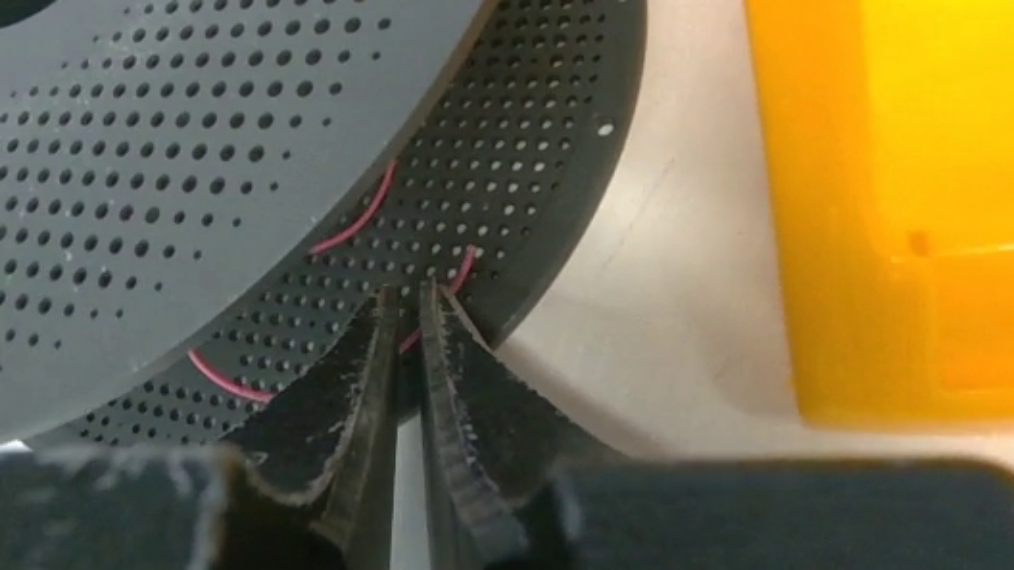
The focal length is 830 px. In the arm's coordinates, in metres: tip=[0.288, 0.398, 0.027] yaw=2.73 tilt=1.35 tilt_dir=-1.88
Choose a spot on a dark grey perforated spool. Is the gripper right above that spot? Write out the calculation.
Dark grey perforated spool: pixel (507, 160)
Where the gripper would land: (409, 300)
Gap right in the image ≈ 0.017 m
Gap up in the image ≈ 0.029 m
Image right, in the arm's axes = (cos(yaw), sin(yaw)) = (cos(2.73), sin(2.73)) = (-0.916, 0.400)
Image up, in the arm's axes = (-sin(yaw), cos(yaw)) = (-0.400, -0.916)
Move = gap right · image right + gap up · image up = 0.017 · (-0.916, 0.400) + 0.029 · (-0.400, -0.916) = (-0.027, -0.020) m
New position = tip + move = (0.288, 0.398) + (-0.027, -0.020) = (0.261, 0.378) m
Distance to move = √((-0.027)² + (-0.020)²) = 0.034 m
Lined up (within 0.02 m)? 0.034 ≥ 0.02, so no
